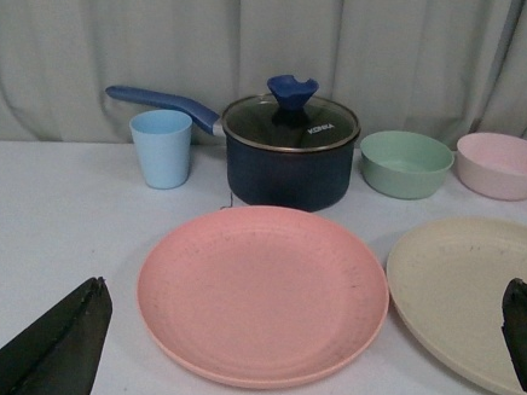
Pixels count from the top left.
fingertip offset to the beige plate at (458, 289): 19.0 cm right, then 25.2 cm down, then 27.0 cm forward.
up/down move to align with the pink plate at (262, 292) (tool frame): 25.4 cm down.
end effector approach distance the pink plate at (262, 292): 26.8 cm.
